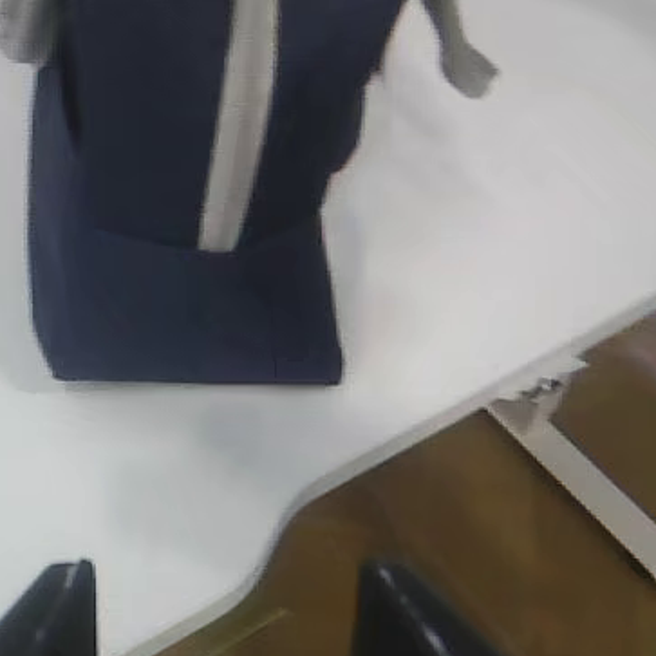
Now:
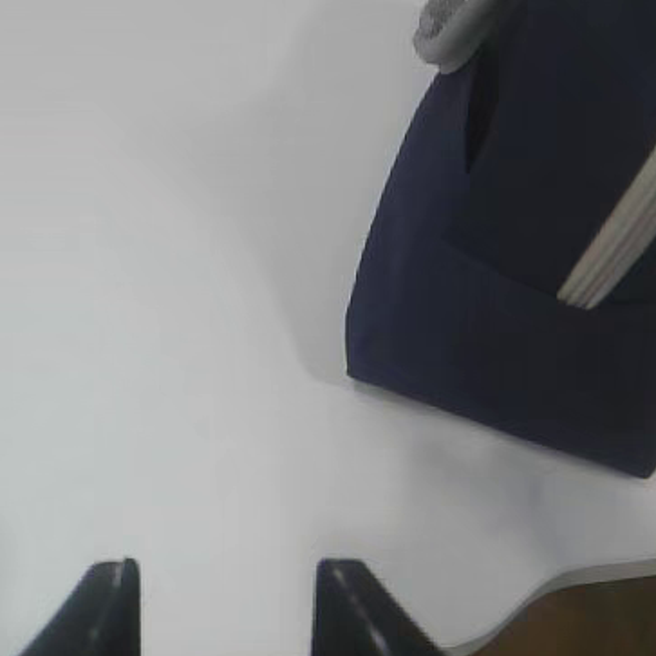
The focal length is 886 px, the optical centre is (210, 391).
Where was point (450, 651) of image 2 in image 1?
[224, 598]
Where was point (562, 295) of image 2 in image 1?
[203, 246]
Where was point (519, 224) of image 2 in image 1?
[141, 193]
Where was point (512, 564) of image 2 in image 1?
[253, 499]
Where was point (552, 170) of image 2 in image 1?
[149, 136]
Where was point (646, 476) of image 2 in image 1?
[337, 381]
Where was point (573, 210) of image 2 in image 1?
[181, 167]
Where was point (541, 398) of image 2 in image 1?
[225, 343]
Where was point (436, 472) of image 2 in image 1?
[163, 442]
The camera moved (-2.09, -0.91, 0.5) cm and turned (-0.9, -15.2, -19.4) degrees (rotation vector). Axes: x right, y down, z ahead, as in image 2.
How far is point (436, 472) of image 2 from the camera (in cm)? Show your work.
Same point in image 1: (163, 442)
Lens distortion: small
Corrected for the turn = (163, 442) rotated by (0.9, 15.2, 19.4) degrees = (384, 450)
Disparity in x = 384 − 436 = -52 px
Pixels from centre = 384 − 210 = 174 px
Depth = (focal length × move right − pixels from centre × move ahead) ÷ disparity = (886 × (-2.09) − 174 × 0.5) ÷ (-52) = (-1851.74 − 87) ÷ (-52) = -1938.74 ÷ (-52) = 37.3 cm
